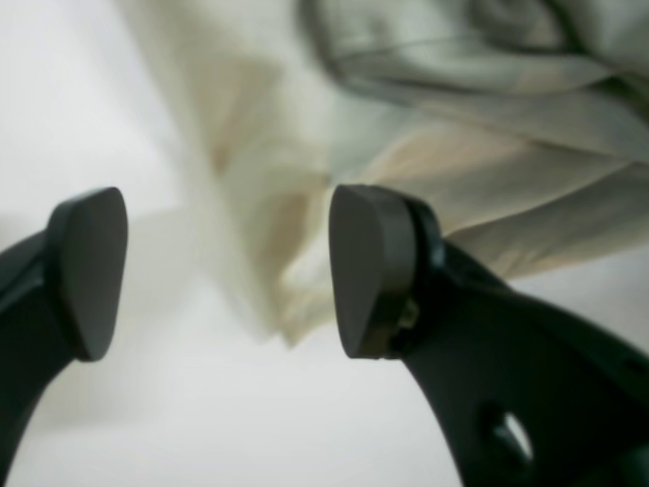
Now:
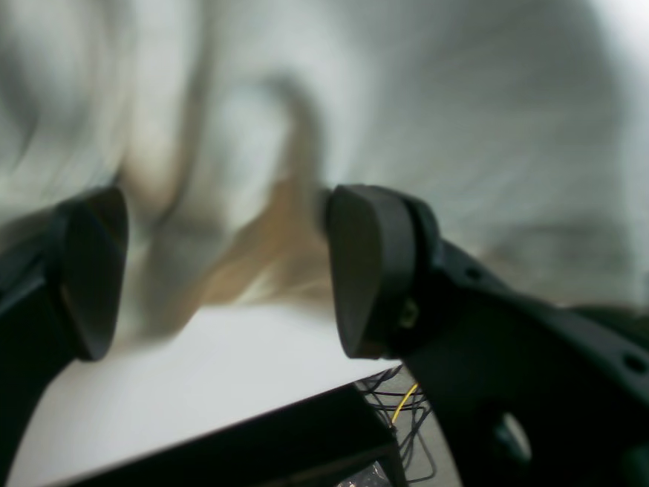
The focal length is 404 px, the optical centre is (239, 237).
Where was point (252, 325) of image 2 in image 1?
[394, 413]
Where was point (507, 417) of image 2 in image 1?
on the gripper
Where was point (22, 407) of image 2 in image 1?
on the gripper
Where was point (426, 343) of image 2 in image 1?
on the gripper
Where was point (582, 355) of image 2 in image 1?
on the gripper
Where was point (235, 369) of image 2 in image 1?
[367, 451]
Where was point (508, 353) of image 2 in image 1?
on the gripper
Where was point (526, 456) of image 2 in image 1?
on the gripper
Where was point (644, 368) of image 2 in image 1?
on the gripper
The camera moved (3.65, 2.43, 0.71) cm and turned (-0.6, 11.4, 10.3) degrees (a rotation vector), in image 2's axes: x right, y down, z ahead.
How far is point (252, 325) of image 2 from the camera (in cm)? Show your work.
Match in image 1: (394, 413)
Lens distortion: small
Without the rotation = (394, 413) rotated by (0.6, -11.4, -10.3) degrees = (333, 376)
Shift in x = 333 - 252 = 81 px
Pixels from centre = 333 - 239 = 94 px
Depth = (focal length * move right - pixels from centre * move ahead) / shift = (404 * 3.65 - 94 * 0.71) / 81 = (1474.6 - 66.74) / 81 = 1407.86 / 81 = 17.4 cm
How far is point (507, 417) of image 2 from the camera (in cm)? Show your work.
Match in image 1: it moves with the camera, so can't triangulate
Depth by eye ~ 6.8 cm
